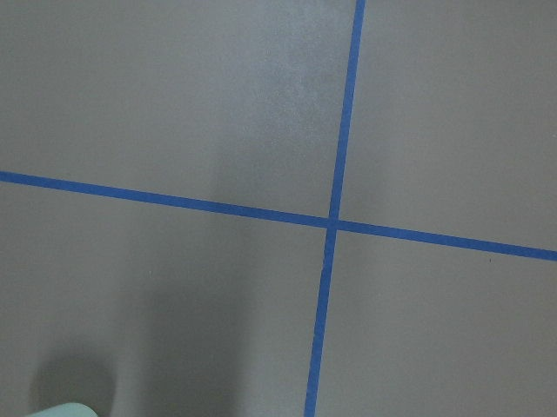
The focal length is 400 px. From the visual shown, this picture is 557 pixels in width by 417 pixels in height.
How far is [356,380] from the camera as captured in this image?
38.0 centimetres

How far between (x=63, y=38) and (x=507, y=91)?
1.593 feet

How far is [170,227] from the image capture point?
1.312 ft

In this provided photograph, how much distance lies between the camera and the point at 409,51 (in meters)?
0.44

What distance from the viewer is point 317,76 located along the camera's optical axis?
434 mm

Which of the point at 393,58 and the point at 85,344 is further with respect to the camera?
the point at 393,58

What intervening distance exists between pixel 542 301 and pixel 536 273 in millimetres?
28

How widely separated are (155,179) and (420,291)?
0.946 ft

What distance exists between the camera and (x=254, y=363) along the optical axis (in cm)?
37.9

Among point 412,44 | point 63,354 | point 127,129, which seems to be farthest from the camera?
point 412,44

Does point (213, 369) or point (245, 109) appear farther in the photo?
point (245, 109)

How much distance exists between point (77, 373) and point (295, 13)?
431mm

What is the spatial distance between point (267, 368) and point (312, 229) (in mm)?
140

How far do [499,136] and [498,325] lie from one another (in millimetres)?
196

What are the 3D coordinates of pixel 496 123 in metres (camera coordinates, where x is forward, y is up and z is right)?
(0.431, 0.090, 0.234)

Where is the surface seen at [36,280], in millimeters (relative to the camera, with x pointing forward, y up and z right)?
(386, -71, -234)

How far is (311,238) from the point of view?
0.40 metres

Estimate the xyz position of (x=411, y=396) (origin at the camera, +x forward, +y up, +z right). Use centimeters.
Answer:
(37.9, -18.0, 12.5)

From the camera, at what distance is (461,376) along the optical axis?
38.4 centimetres

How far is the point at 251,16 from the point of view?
1.457 feet

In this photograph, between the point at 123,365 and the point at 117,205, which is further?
the point at 117,205

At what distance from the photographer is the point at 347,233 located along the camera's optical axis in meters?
0.41

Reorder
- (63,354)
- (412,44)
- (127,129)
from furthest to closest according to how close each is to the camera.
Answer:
(412,44) > (127,129) > (63,354)
